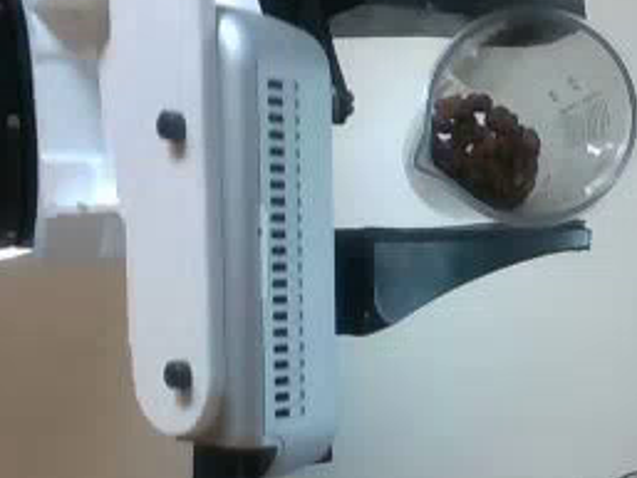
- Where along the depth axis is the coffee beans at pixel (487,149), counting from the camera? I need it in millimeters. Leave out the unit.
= 378
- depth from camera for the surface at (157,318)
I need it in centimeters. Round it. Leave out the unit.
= 29
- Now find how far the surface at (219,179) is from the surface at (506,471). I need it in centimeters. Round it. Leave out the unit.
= 111
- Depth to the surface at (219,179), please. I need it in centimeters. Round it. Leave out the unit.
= 28
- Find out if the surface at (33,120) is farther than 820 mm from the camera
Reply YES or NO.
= NO
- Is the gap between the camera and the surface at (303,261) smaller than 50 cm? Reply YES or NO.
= YES
